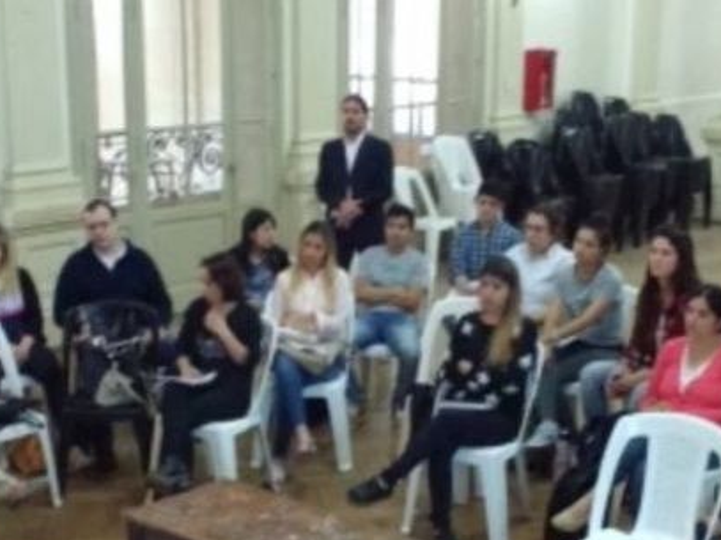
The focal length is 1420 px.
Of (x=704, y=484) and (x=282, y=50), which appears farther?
(x=282, y=50)

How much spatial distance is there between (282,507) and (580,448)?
5.74 ft

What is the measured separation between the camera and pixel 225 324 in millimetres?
5674

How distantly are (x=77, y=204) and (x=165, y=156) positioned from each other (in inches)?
33.2

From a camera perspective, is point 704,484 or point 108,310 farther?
point 108,310

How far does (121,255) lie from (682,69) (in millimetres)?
7731

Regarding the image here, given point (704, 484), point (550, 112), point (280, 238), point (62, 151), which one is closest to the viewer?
point (704, 484)

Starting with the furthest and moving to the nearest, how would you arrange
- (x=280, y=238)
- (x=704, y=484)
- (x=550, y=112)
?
1. (x=550, y=112)
2. (x=280, y=238)
3. (x=704, y=484)

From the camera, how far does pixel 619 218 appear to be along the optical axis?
10.8 meters

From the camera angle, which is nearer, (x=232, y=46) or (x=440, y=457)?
(x=440, y=457)

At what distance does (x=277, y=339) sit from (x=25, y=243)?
219cm

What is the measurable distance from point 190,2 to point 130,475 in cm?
346

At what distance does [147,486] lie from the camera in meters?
5.64

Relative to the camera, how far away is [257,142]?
29.4 feet

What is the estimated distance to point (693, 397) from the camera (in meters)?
4.83

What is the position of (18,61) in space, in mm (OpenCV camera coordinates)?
(-1772, -1081, 7406)

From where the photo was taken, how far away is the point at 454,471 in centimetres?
542

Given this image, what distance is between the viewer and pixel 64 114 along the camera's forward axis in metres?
7.69

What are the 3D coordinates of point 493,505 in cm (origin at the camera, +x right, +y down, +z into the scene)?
(48, 86, 514)

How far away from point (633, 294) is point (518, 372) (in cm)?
94

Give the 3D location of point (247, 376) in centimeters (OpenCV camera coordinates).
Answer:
(-45, 43, 568)

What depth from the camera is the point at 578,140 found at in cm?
1058

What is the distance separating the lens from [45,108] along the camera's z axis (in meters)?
7.56
